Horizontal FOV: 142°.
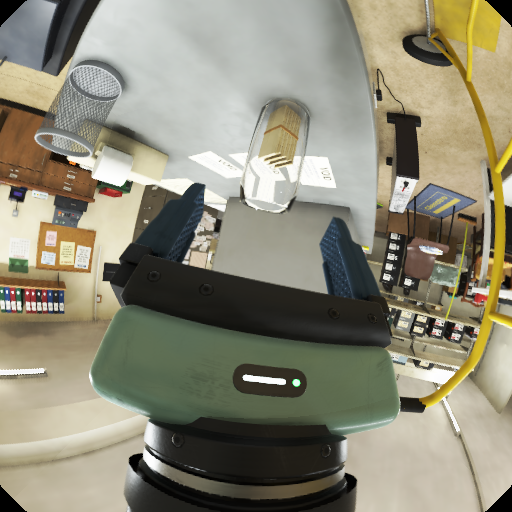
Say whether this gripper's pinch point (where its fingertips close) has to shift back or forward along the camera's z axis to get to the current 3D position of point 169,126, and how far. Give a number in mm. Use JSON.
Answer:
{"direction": "forward", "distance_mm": 118}

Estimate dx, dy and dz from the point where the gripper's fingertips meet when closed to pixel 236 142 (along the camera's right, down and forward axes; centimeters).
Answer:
(-4.0, -15.5, 15.2)

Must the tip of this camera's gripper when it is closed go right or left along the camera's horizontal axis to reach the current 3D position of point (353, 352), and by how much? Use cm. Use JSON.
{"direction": "right", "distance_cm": 2.2}

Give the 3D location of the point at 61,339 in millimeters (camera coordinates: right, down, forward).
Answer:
(-2319, 995, 1543)

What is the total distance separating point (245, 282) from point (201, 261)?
2.005 metres

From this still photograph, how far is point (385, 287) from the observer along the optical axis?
221.5cm

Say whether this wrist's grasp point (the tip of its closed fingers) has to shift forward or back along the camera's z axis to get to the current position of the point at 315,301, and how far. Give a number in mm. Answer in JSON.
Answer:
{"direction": "back", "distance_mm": 82}

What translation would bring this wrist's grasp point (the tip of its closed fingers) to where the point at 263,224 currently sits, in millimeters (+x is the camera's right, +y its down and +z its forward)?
(15, -65, 472)

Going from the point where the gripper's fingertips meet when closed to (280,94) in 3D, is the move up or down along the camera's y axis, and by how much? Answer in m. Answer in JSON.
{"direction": "up", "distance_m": 0.138}

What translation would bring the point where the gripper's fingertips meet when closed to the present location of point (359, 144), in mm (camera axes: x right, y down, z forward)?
(127, -115, 69)

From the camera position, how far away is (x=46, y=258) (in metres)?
1.627

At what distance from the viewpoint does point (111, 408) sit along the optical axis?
91.2 cm

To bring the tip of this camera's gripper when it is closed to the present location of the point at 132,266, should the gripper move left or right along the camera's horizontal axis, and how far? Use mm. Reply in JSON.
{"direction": "left", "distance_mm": 58}

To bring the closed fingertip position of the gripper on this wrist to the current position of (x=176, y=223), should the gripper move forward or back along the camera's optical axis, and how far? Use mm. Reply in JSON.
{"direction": "back", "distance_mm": 52}

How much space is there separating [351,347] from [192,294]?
0.053 meters

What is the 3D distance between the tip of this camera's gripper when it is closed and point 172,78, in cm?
19.3

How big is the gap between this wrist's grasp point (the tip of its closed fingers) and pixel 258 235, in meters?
0.478

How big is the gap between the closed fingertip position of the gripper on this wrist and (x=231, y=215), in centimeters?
55.8

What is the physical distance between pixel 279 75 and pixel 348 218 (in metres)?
0.421

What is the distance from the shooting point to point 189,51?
11.6 centimetres
